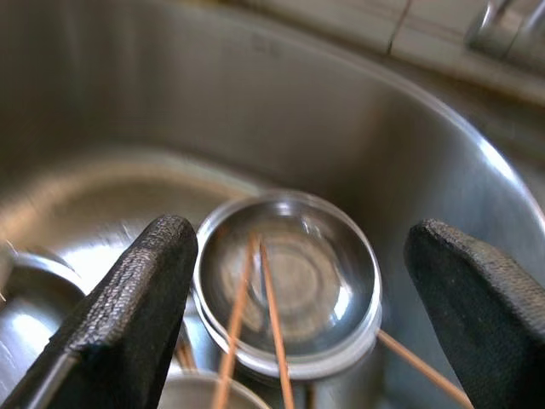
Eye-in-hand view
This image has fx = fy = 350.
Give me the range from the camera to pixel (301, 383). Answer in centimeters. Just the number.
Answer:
25.9
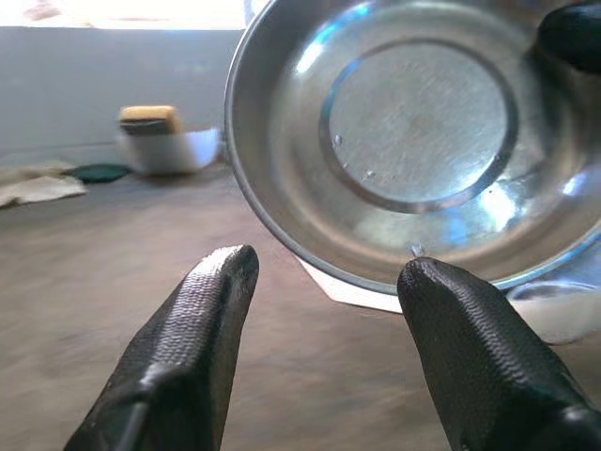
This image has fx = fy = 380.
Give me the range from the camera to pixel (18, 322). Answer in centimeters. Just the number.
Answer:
21.5
